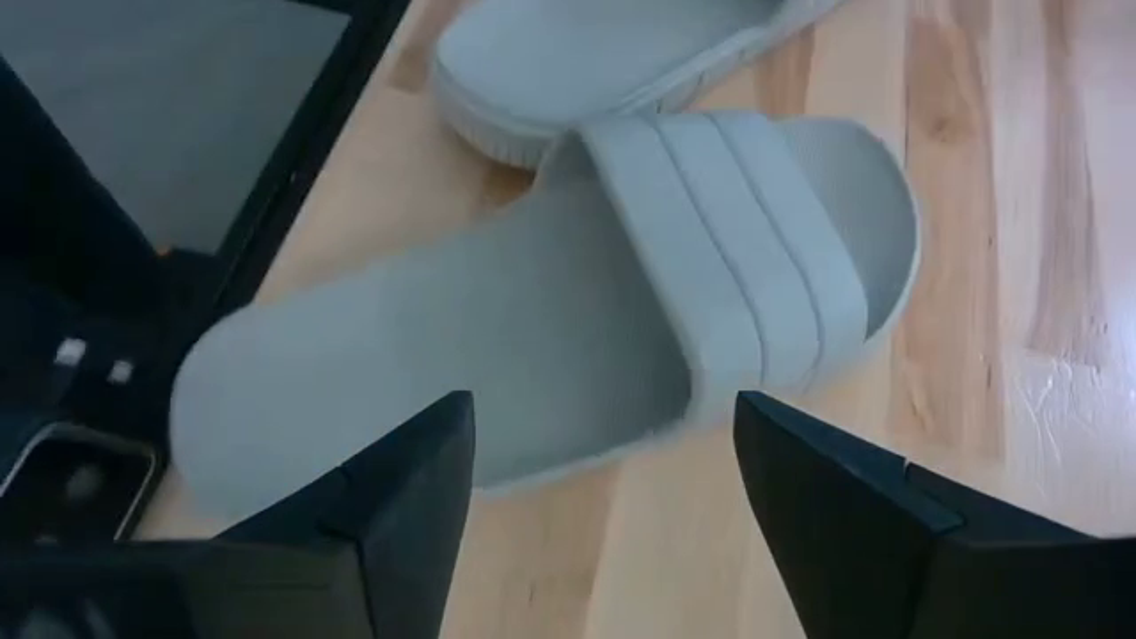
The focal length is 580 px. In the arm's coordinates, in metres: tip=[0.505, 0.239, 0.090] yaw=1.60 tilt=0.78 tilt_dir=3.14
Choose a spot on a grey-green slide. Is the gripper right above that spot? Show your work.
Grey-green slide: pixel (693, 274)
Where the gripper would land: (588, 485)
Gap right in the image ≈ 0.024 m
Gap up in the image ≈ 0.047 m
Image right, in the arm's axes = (cos(yaw), sin(yaw)) = (cos(1.60), sin(1.60)) = (-0.029, 1.000)
Image up, in the arm's axes = (-sin(yaw), cos(yaw)) = (-1.000, -0.029)
Move = gap right * image right + gap up * image up = 0.024 * (-0.029, 1.000) + 0.047 * (-1.000, -0.029) = (-0.048, 0.023) m
Target = tip + move = (0.505, 0.239) + (-0.048, 0.023) = (0.457, 0.262) m
Distance to move = sqrt((-0.048)^2 + 0.023^2) = 0.053 m
Lined up (within 0.02 m)? 0.053 >= 0.02, so no
